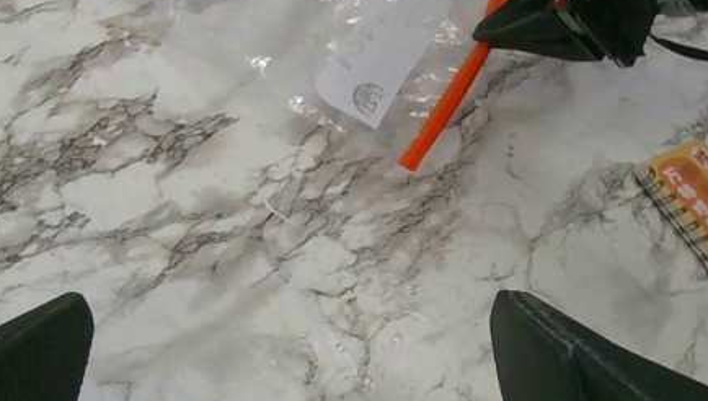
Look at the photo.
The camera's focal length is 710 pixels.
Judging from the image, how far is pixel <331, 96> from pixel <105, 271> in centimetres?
18.5 cm
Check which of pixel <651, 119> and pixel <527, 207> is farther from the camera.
pixel <651, 119>
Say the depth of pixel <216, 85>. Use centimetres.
49.0 cm
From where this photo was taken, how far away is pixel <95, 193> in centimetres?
42.3 cm
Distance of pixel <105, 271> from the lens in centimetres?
39.8 cm
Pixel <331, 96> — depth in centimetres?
47.5 cm
